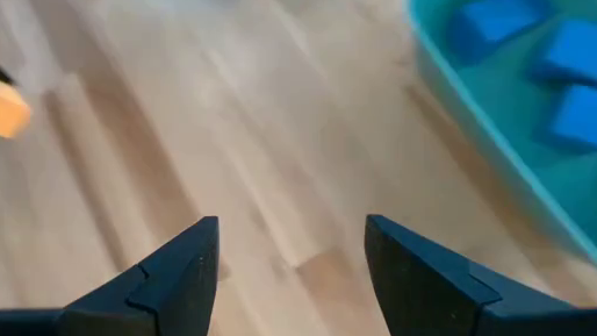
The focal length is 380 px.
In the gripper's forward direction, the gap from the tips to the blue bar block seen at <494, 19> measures 0.159 m.
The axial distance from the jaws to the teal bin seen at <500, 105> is 0.154 m.
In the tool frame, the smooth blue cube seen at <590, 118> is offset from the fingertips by 0.173 m to the right, 0.008 m up and 0.109 m forward.
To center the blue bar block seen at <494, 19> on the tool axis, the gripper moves 0.137 m to the right and 0.060 m up.
